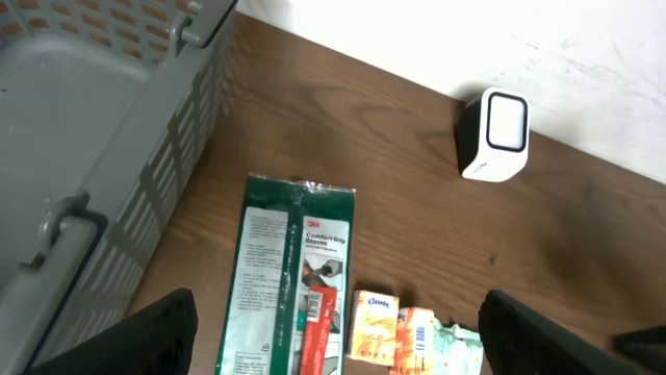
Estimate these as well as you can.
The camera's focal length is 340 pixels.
In which direction and by how much should the end effector translate sideways to align with the package located at 297,217 in millimeters? Just the number. Count right as positive. -48
The package located at 297,217: how far in front of the fingers, along the direction the hand points in millimeters? Just the number. 292
